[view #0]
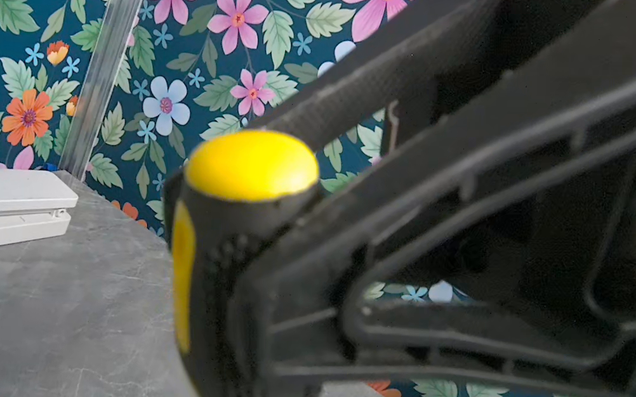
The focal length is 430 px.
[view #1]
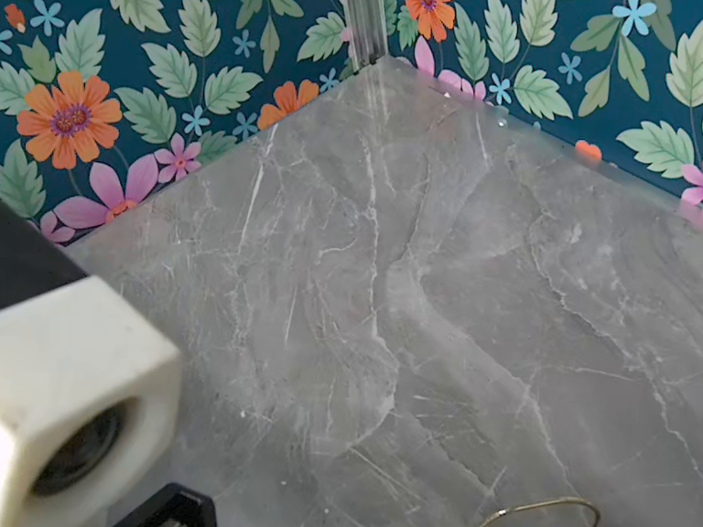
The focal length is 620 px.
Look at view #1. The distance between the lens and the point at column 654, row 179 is 58.6 cm.
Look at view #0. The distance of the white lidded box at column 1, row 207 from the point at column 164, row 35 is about 34.5 cm.
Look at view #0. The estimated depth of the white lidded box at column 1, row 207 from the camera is 41.3 cm.
